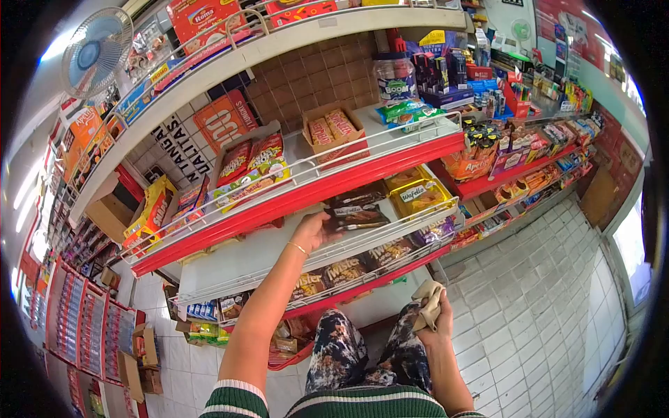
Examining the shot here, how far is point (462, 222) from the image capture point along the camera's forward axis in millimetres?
484

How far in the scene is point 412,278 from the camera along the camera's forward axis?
0.963 meters

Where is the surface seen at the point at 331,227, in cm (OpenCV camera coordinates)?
(-0.2, 2.9, 47.0)

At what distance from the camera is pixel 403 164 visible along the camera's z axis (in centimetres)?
37.0

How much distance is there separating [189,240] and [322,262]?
304 mm

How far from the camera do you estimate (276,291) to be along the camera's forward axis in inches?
13.48

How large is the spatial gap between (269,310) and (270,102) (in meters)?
0.474

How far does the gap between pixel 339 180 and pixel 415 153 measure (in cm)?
14.8

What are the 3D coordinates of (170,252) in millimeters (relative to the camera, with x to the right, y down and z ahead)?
(-376, 91, 387)

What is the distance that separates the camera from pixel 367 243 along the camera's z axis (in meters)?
0.485

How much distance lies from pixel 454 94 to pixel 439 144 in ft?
1.107

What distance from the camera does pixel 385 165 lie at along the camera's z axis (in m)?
0.366

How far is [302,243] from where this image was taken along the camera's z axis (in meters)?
0.410

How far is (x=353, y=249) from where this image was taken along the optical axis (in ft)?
1.593

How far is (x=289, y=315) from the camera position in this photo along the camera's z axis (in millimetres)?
636

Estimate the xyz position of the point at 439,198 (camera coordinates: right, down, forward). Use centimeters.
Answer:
(26.2, -3.8, 47.4)

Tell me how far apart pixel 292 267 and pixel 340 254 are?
143mm
